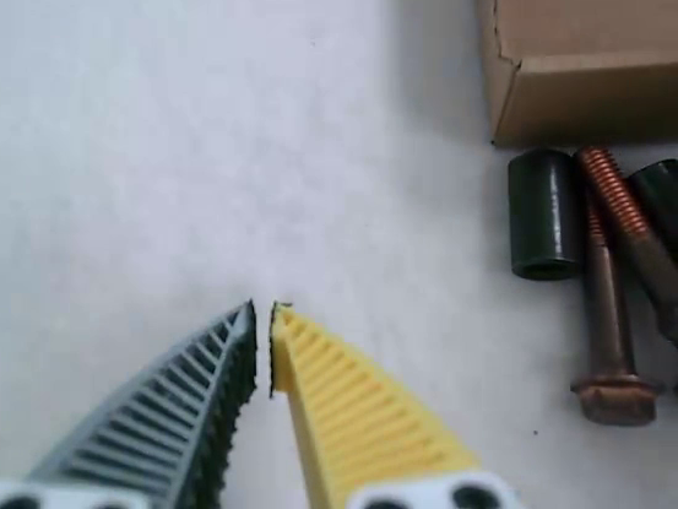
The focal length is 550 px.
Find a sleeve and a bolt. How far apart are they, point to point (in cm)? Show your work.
Sleeve: at (542, 216), depth ≈ 17.3 cm
Bolt: at (617, 287), depth ≈ 16.3 cm
Offset across the image ≈ 2.7 cm
Depth offset = 17.3 − 16.3 = 1.0 cm
Distance = √(offset across the image² + depth offset²) = √(2.7² + 1.0²) = 2.9 cm
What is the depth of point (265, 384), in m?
0.172
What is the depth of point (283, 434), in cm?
16.9
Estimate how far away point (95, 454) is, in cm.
8.4
